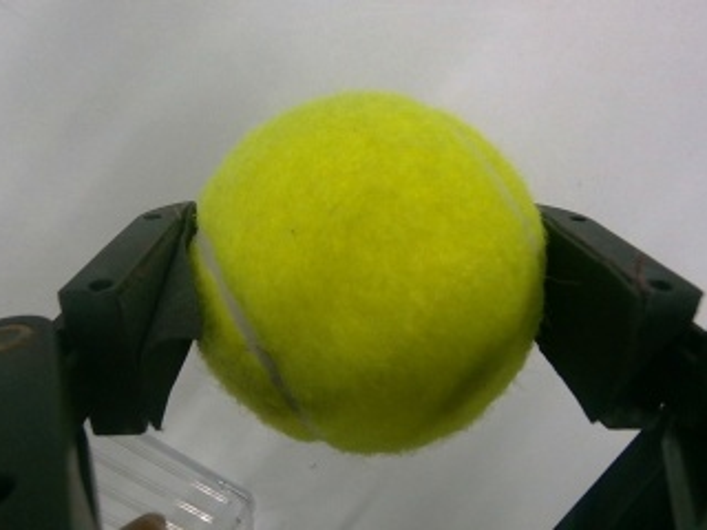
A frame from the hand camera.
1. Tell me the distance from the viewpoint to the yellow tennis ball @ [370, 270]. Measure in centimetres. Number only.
5.9
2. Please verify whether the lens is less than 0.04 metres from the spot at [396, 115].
No
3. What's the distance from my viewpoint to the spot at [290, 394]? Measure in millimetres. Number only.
65
